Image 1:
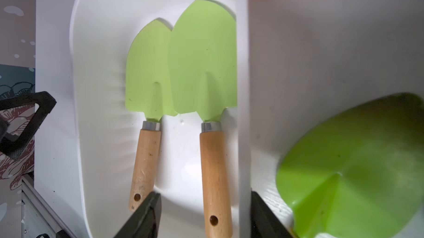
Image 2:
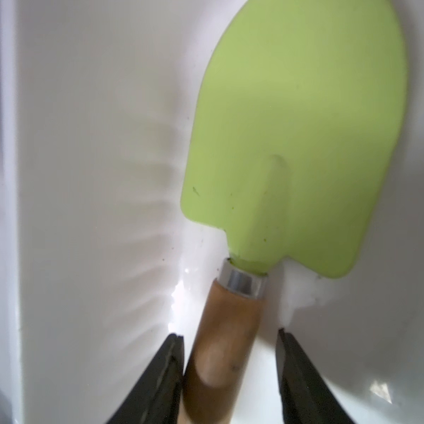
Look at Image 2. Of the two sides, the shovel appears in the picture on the right.
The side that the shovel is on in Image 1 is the left.
